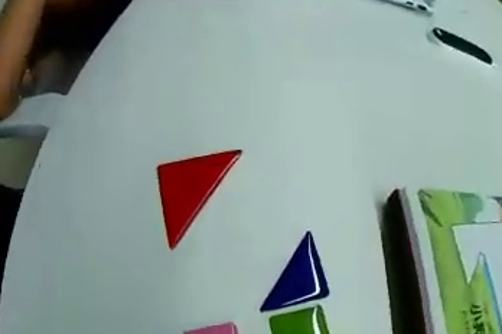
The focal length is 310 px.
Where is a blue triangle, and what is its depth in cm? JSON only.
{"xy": [297, 277], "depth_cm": 17.9}
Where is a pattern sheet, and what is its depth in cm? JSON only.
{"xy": [488, 297], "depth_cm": 17.4}
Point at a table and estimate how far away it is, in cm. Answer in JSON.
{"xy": [307, 68], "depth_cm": 26.9}
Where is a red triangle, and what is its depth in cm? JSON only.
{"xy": [191, 189], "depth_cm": 18.9}
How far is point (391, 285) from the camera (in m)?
0.188
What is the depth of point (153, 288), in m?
0.157
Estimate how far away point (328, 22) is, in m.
0.325
